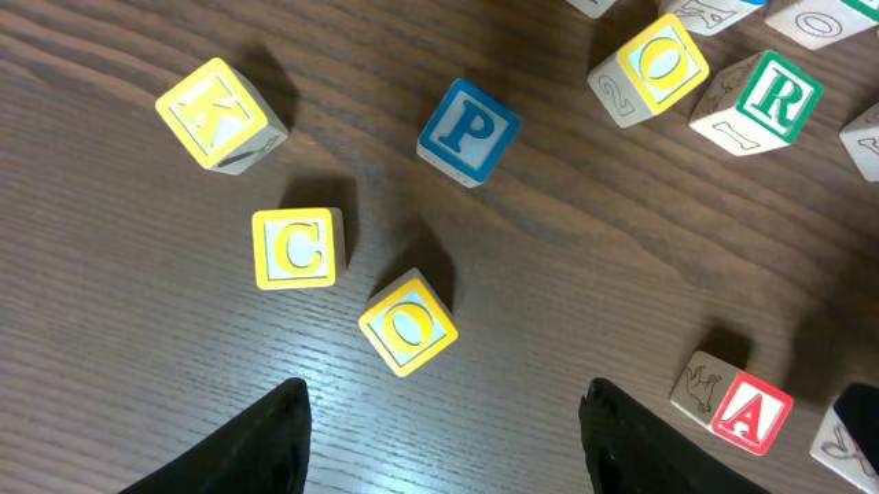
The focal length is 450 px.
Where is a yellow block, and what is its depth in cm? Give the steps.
Pixel: (661, 59)
Endpoints: (641, 32), (685, 94)
Span in pixels = sqrt((685 - 641)^2 + (94 - 32)^2) = 76 px
Real span ≈ 3.0 cm
Depth = focal length * real span / span in pixels = 450 * 3.0 / 76 = 17.8 cm
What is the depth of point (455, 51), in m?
0.197
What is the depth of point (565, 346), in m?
0.211
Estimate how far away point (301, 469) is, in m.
0.090
